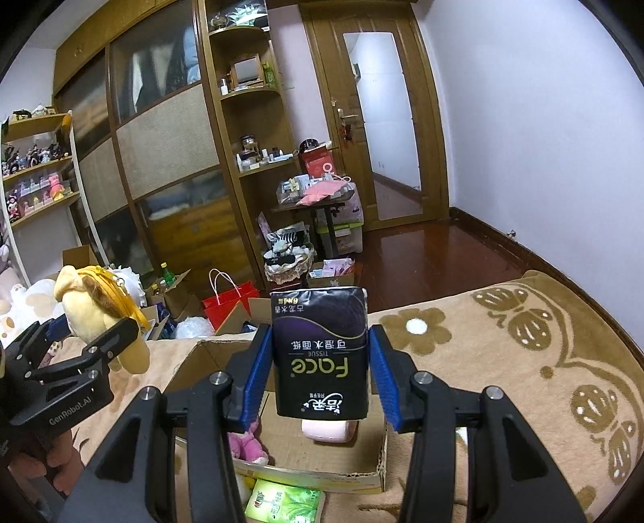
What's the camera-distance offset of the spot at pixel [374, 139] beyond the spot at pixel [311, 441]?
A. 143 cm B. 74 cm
A
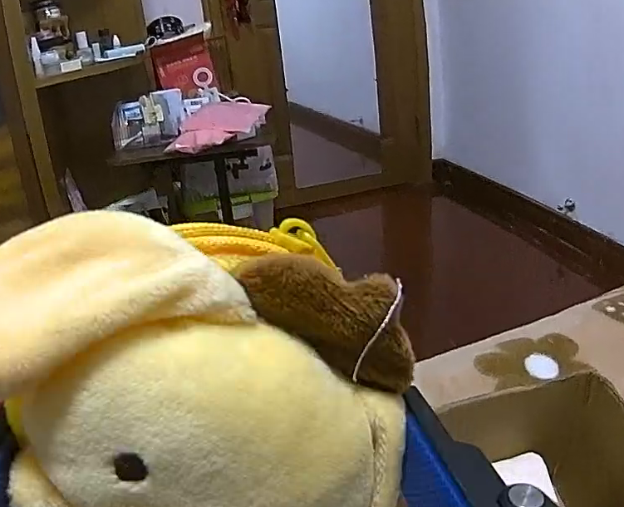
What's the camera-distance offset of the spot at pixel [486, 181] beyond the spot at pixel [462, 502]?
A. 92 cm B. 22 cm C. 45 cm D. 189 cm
D
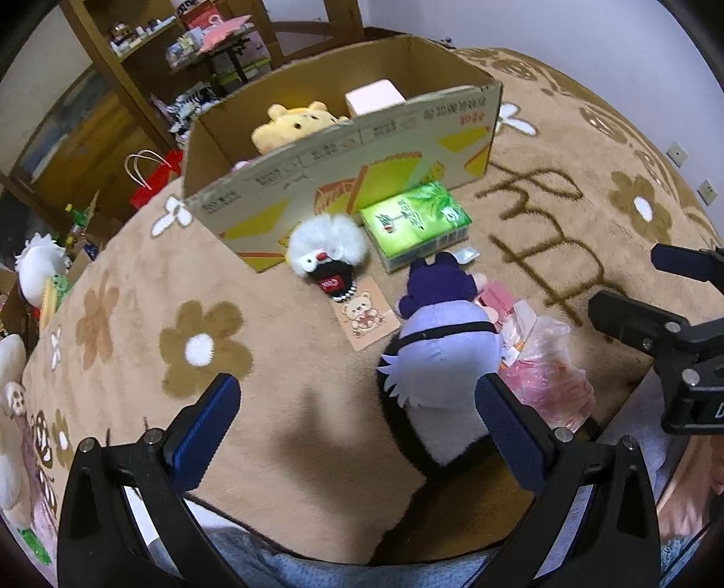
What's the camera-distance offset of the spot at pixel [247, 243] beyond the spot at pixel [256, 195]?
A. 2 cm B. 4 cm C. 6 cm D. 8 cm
B
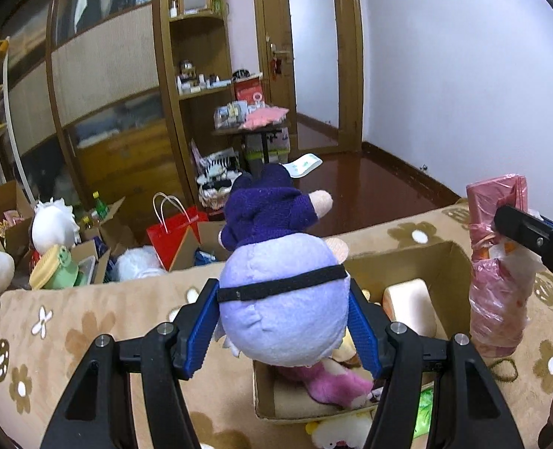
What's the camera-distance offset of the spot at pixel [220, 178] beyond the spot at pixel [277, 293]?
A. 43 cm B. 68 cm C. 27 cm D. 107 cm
D
